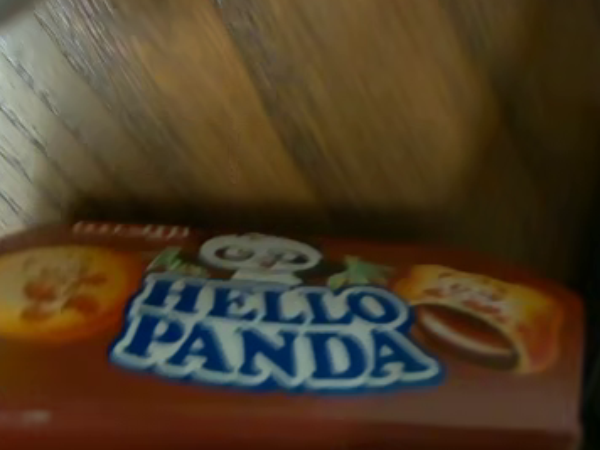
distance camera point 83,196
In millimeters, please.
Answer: 80 mm.
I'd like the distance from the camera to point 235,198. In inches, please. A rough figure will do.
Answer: 3 in.
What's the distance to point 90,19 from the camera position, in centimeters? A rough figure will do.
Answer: 7 cm.
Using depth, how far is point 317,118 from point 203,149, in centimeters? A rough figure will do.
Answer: 2 cm.
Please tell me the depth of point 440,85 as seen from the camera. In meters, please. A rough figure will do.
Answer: 0.08 m.
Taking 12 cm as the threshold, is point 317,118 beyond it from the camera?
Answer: No.
